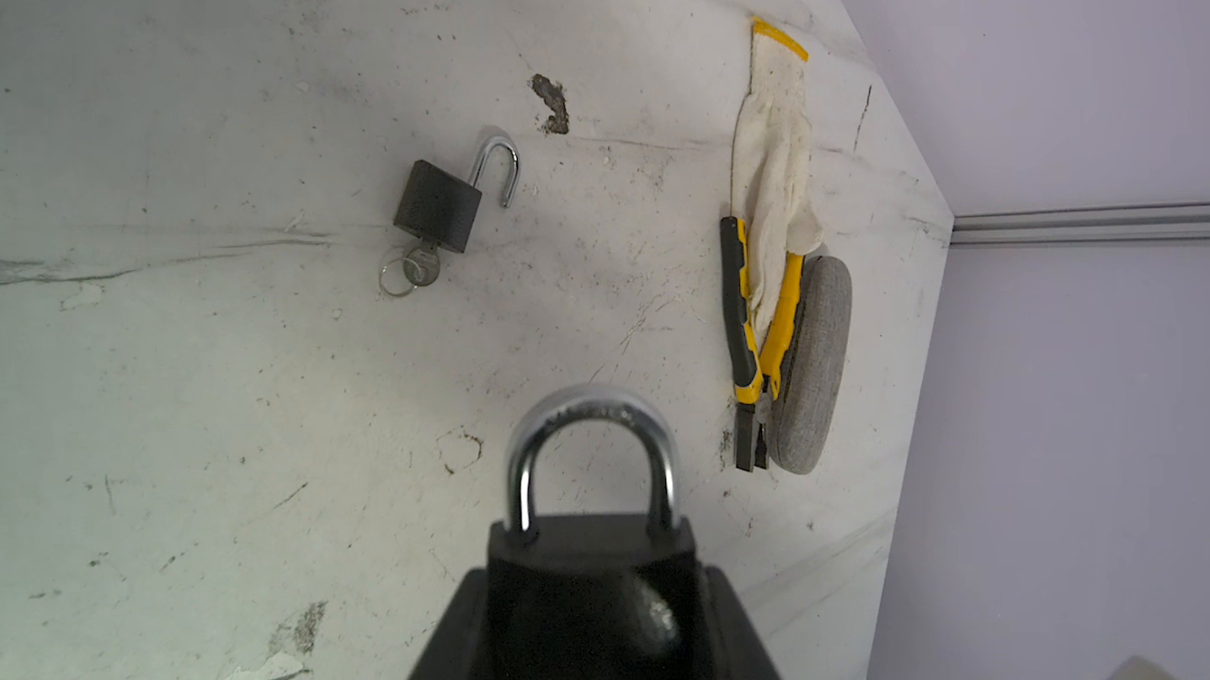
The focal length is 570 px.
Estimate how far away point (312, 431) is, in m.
0.225
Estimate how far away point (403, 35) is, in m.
0.246
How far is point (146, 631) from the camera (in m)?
0.192
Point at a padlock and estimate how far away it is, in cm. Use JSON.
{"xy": [590, 578], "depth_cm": 8.0}
